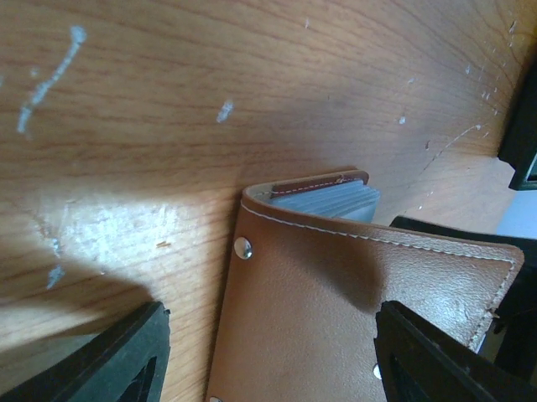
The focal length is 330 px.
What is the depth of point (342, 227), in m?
0.091
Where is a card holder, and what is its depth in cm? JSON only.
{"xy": [310, 276], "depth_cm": 9.7}
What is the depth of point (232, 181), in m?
0.095
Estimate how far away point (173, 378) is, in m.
0.116
